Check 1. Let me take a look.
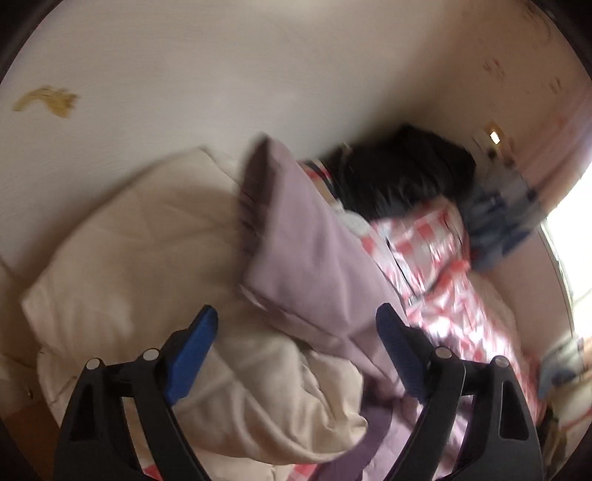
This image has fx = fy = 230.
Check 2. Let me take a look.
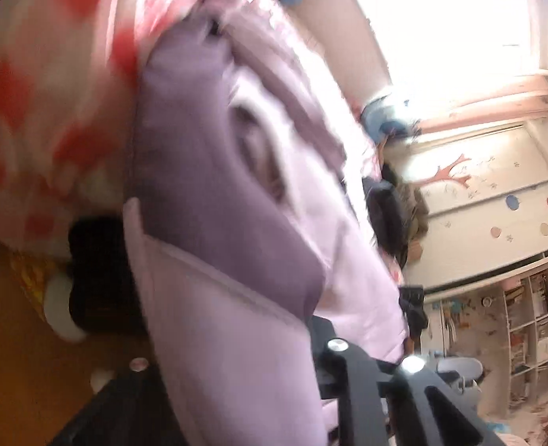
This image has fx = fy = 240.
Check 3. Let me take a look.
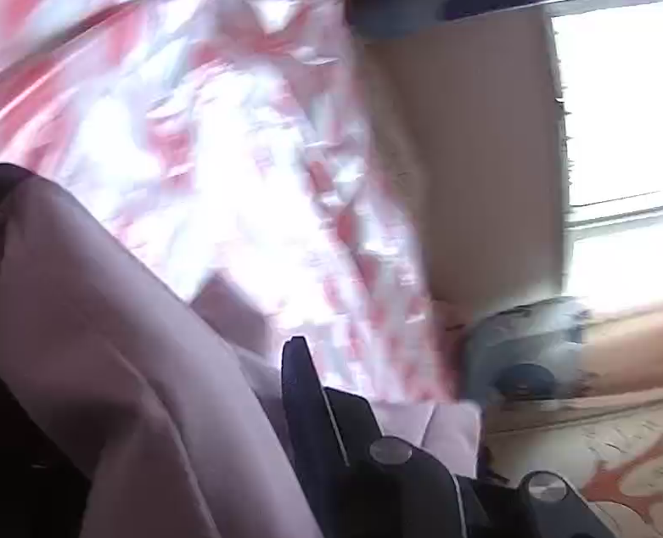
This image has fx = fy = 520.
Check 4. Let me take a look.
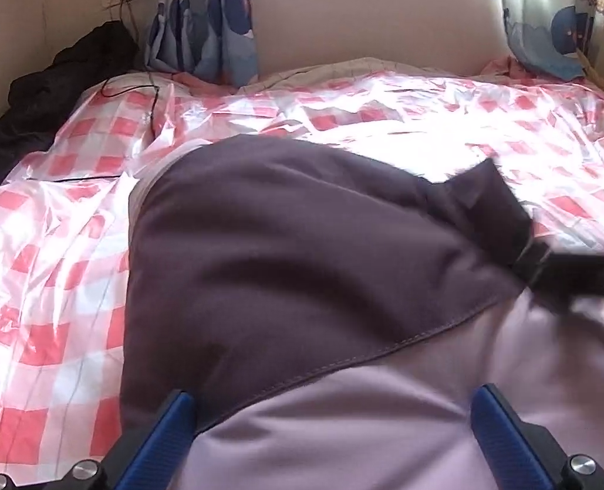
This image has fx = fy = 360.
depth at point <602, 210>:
40.9 centimeters
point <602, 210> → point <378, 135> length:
43.2 centimeters
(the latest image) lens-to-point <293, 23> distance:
101.6 centimeters
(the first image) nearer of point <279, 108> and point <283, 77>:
point <283, 77>
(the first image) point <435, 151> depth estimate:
61.8 centimeters
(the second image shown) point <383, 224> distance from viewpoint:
105.3 centimeters
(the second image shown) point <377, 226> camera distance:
107.1 centimeters
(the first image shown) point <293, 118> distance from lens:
38.5 centimeters
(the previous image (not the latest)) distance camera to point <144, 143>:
29.2 centimeters
